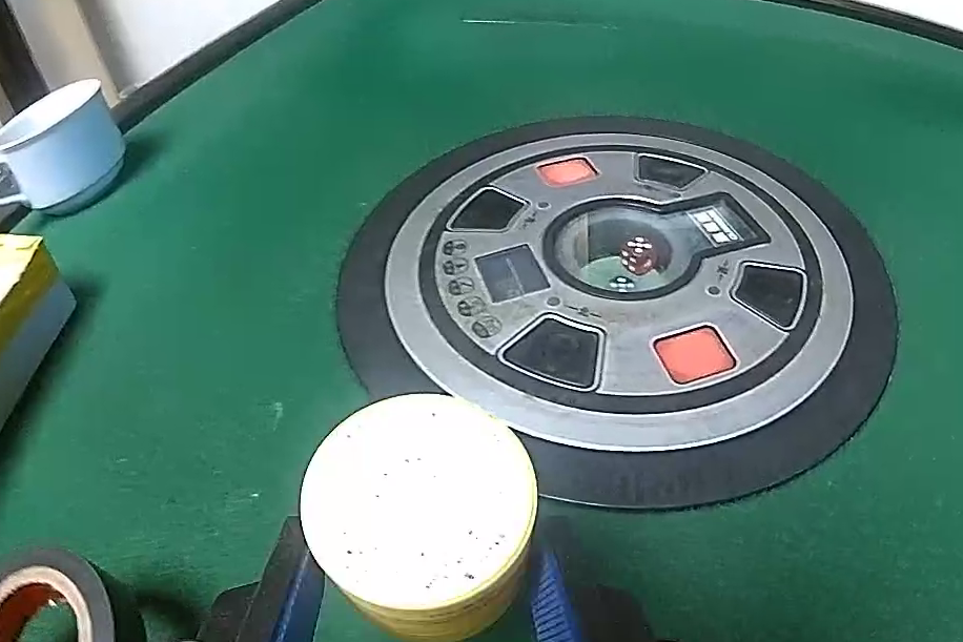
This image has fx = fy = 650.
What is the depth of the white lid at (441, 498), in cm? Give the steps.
Real size ≈ 3.9 cm
Endpoints: (343, 596), (510, 430)
Size in the image = √((510 − 343)² + (596 − 430)²) = 235 px
Distance from the camera = focal length × real size ÷ size in the image = 650 × 3.9 ÷ 235 = 10.8 cm
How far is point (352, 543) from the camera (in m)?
0.100
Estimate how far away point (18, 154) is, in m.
0.319
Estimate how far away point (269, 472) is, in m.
0.206
